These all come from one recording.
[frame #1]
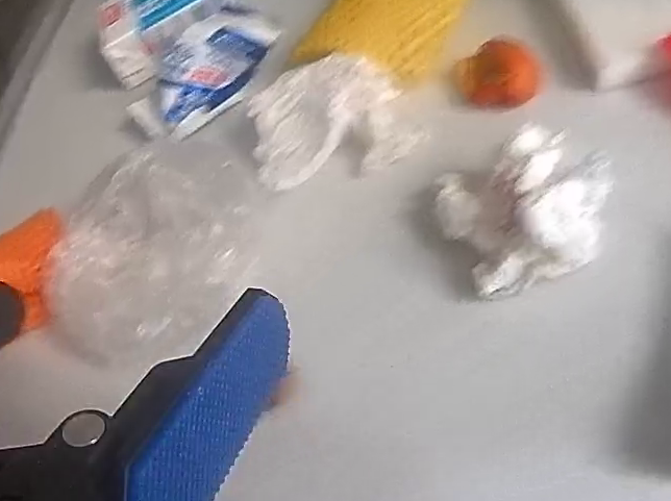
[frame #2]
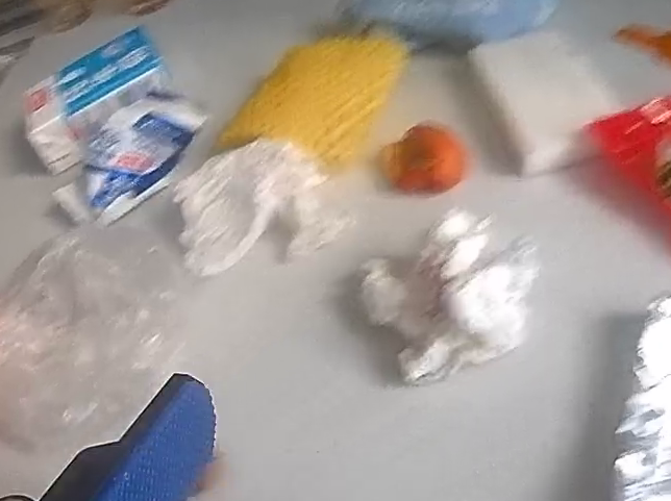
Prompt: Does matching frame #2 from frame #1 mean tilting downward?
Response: no

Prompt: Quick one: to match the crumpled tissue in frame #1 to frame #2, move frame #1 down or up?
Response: down

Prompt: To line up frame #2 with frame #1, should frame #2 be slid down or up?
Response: up

